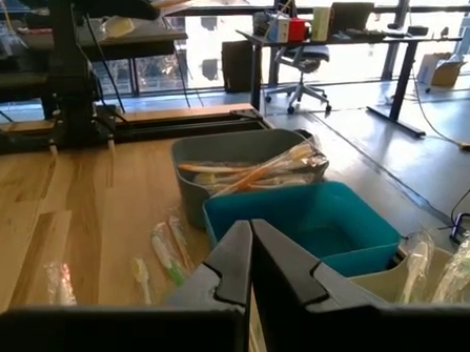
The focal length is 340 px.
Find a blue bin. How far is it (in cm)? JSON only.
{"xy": [319, 213], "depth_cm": 44.3}
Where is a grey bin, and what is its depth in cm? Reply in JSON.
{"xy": [253, 146], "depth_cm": 54.3}
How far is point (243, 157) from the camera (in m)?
0.54
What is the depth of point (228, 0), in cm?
335.5
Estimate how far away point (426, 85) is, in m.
3.96
